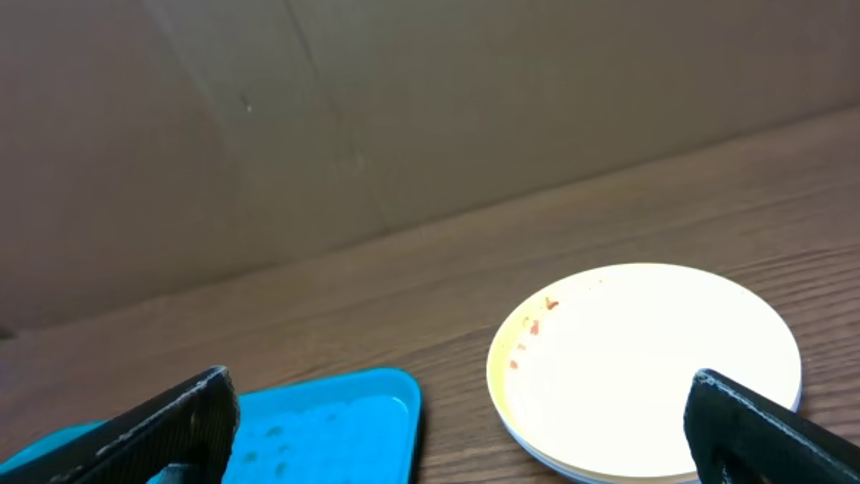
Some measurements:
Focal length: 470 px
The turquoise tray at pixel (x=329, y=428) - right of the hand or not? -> nope
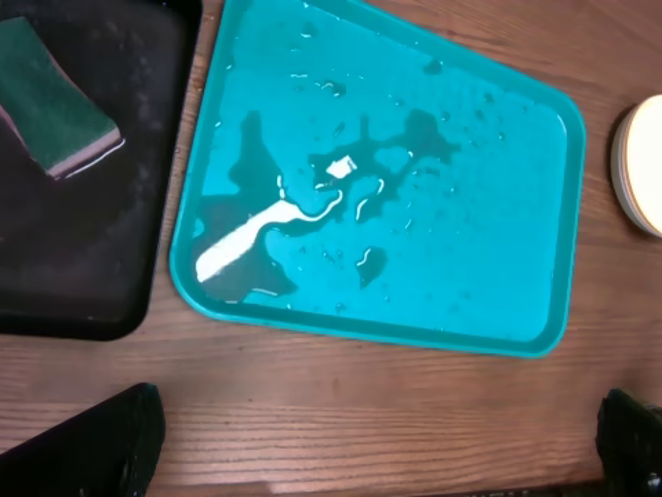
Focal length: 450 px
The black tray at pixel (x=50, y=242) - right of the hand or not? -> nope
